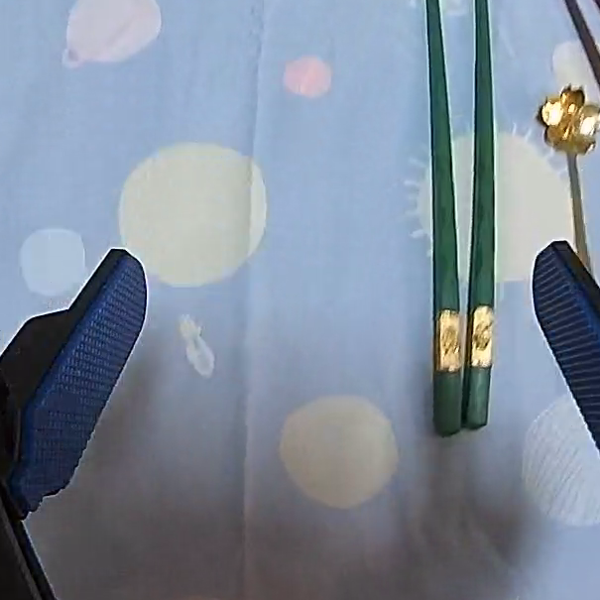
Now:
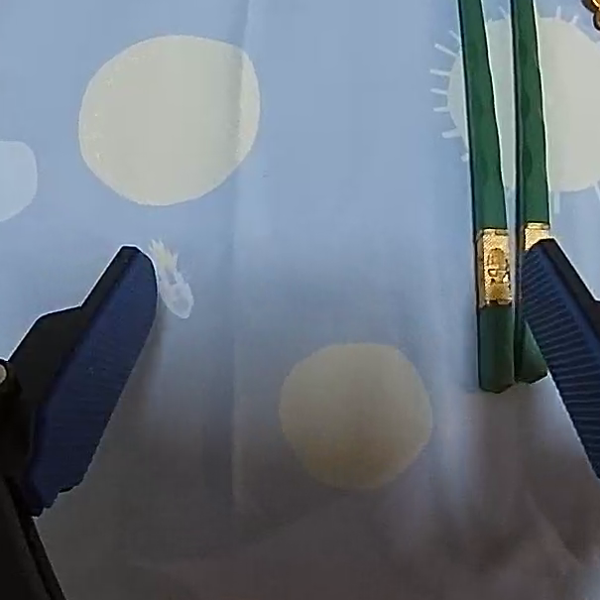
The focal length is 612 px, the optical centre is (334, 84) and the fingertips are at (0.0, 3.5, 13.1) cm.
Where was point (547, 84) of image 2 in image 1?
[500, 193]
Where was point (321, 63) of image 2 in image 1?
[316, 173]
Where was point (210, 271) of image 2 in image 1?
[227, 339]
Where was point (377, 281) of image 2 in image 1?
[356, 350]
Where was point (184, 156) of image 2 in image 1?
[205, 246]
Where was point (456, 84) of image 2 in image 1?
[425, 192]
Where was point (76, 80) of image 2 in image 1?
[113, 179]
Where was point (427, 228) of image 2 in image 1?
[397, 309]
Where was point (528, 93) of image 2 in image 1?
[483, 202]
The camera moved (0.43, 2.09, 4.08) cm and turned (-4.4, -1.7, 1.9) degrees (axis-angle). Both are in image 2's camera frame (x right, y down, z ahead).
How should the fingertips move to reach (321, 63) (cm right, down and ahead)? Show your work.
In image 1: (316, 173)
Lens distortion: small
With the camera's turn undone = (316, 173) rotated by (4.4, 1.7, -1.9) degrees = (336, 126)
Disparity in y = 126 - 63 = 63 px
Pixels from centre = 126 - 84 = 42 px
Depth = (focal length * move down - pixels from centre * move ahead) / disparity = (612 * 2.09 - 42 * 4.08) / 63 = (1279.08 - 171.36) / 63 = 1107.72 / 63 = 17.6 cm
Right of the camera = (x - centre x) * depth / focal length = (321 - 334) * 17.6 / 612 = -0.4 cm
Down from the camera = (y - centre y) * depth / focal length = (63 - 84) * 17.6 / 612 = -0.6 cm
Offset = (right, down, depth) - fingertips = (-0.4, -0.6, 17.6) - (0.0, 3.5, 13.1) = (-0.4, -4.1, 4.5) cm
Would closing now pinch that exact spot? no
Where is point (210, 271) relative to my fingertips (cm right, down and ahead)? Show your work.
In image 1: (227, 339)
Lens distortion: too large to triangulate
Estimated depth ≈ 13.9 cm
Right of the camera ≈ -3.0 cm
Down from the camera ≈ 4.4 cm
Offset = (right, down, depth) - fingertips = (-3.0, 4.4, 13.9) - (0.0, 3.5, 13.1) = (-3.0, 0.9, 0.8) cm
Would closing now pinch that exact spot? maybe
